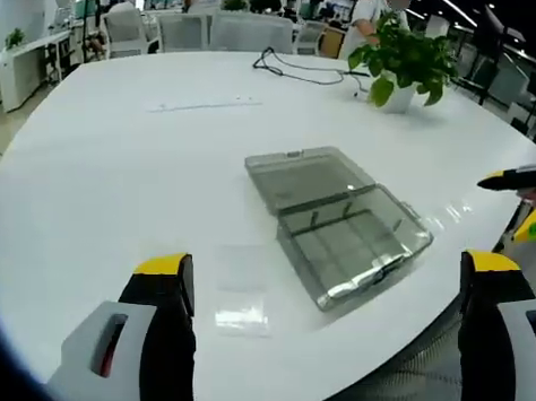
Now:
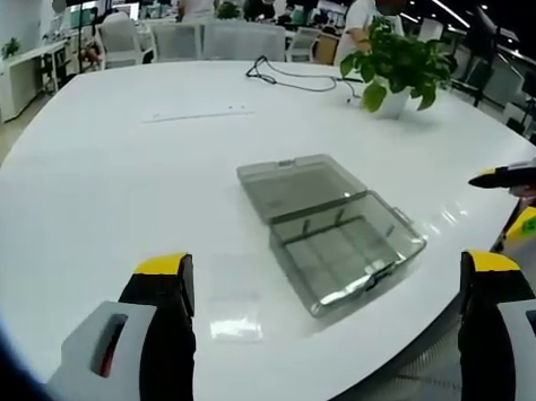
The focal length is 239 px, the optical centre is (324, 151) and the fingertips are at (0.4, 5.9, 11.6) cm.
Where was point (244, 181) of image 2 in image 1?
[252, 171]
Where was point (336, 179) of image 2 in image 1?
[343, 171]
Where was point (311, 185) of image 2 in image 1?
[318, 177]
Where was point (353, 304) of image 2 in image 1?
[360, 297]
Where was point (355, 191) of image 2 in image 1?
[363, 184]
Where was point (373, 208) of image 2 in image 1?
[381, 202]
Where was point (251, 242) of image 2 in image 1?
[258, 233]
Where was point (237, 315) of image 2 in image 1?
[243, 307]
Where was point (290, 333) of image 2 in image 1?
[296, 326]
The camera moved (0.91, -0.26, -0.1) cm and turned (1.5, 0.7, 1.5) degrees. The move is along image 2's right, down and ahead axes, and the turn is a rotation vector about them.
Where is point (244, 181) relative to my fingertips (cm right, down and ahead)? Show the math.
Match in image 1: (252, 171)
Lens distortion: small
Corrected for the turn = (252, 171) rotated by (-1.5, -0.7, -1.5) degrees = (249, 179)
Parallax in x = 249 - 244 = 5 px, too small to triangulate
Depth by eye ~ 31.5 cm
Right of the camera ~ -11.1 cm
Down from the camera ~ 4.2 cm
Offset = (right, down, depth) - fingertips = (-11.1, 4.2, 31.5) - (0.4, 5.9, 11.6) = (-11.5, -1.7, 19.9) cm
Between the fingers? no
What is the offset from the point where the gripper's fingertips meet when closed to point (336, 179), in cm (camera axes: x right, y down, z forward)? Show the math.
Match in image 1: (343, 171)
Lens distortion: small
Corrected for the turn = (343, 171) rotated by (-1.5, -0.7, -1.5) degrees = (341, 177)
Parallax in x = 341 - 336 = 5 px, too small to triangulate
Depth by eye ~ 37.0 cm
Right of the camera = (x - centre x) * depth / focal length = (336 - 324) * 37.0 / 239 = 1.9 cm
Down from the camera = (y - centre y) * depth / focal length = (179 - 151) * 37.0 / 239 = 4.3 cm
Offset = (right, down, depth) - fingertips = (1.9, 4.3, 37.0) - (0.4, 5.9, 11.6) = (1.5, -1.6, 25.4) cm
Between the fingers? no
